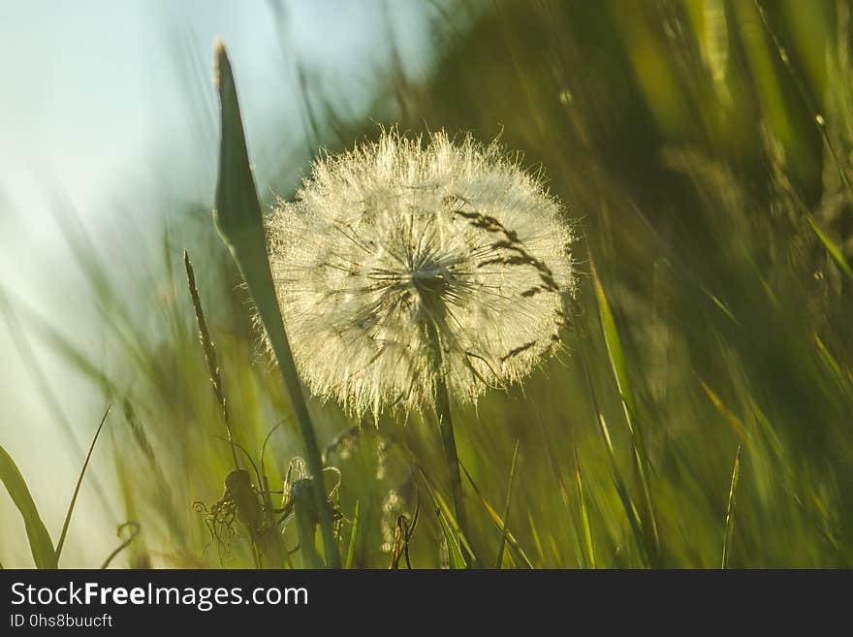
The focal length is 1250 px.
For my lab report, what is the width of the white dandelion puff, in cm? Number only. 7.6
What depth would a depth sensor at the camera report for the white dandelion puff, in cm? Number only. 32.0
